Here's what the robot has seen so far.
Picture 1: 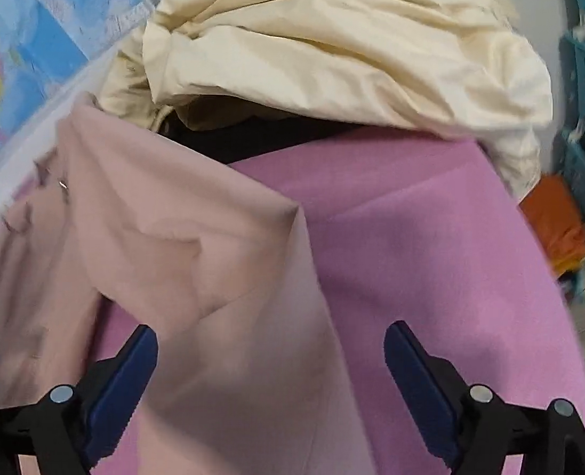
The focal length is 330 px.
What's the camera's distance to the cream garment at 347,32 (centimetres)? approx. 16.3 centimeters
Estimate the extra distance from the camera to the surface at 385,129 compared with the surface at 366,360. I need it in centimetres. approx. 8.0 centimeters
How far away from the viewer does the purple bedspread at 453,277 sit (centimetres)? approx. 15.2 centimeters
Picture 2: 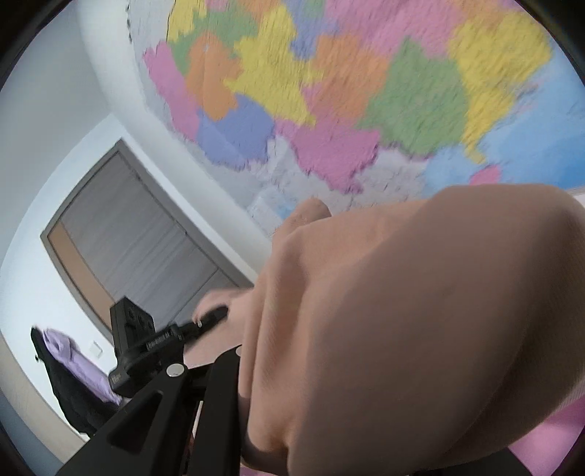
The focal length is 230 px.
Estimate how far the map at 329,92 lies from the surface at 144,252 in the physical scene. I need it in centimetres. approx. 133.6 centimeters
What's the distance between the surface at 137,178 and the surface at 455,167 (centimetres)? approx. 157.4 centimeters
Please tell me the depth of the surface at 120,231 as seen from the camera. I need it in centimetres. approx. 107.3 centimeters
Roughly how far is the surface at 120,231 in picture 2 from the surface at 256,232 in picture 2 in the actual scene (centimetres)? approx. 102.3 centimeters
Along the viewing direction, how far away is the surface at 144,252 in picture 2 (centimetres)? approx. 111.8 centimeters
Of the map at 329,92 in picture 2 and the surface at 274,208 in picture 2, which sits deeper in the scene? the surface at 274,208 in picture 2
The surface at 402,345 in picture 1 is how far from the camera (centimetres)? approx. 9.6 centimeters
